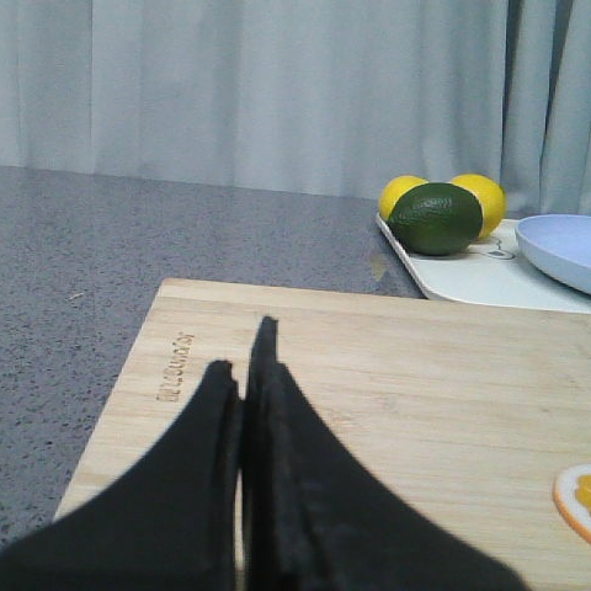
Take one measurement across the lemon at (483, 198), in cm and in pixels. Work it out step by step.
Real size ≈ 5.9 cm
Opposite edges: (471, 174), (497, 226)
Apparent size = √((497 - 471)² + (226 - 174)²) = 58 px
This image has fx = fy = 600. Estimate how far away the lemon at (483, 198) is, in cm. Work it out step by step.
Distance from the camera = focal length · real size / apparent size = 600 · 5.9 / 58 = 61.0 cm
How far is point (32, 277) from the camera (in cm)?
43.5
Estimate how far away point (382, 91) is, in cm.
73.7
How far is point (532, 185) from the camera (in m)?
0.774
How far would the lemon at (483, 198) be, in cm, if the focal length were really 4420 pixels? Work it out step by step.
Distance from the camera = focal length · real size / apparent size = 4420 · 5.9 / 58 = 449.6 cm
